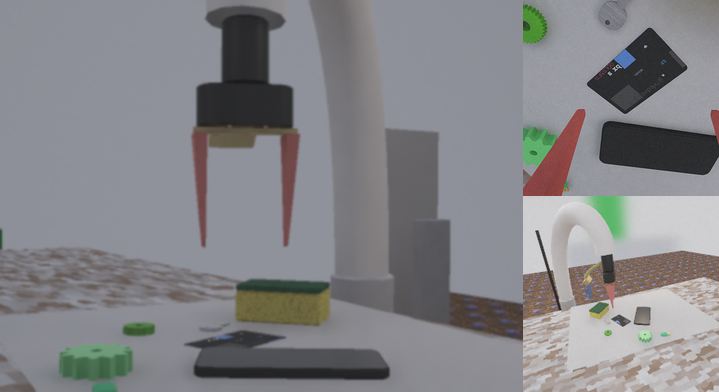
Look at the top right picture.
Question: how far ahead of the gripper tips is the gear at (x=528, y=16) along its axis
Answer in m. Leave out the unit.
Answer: 0.075

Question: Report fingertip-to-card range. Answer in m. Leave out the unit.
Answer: 0.087

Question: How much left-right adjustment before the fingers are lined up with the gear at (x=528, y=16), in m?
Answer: 0.093 to the left

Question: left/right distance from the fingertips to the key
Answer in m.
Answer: 0.028 to the left

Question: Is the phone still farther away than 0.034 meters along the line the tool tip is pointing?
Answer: Yes

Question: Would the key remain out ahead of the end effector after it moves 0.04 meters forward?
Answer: Yes

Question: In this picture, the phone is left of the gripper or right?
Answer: right

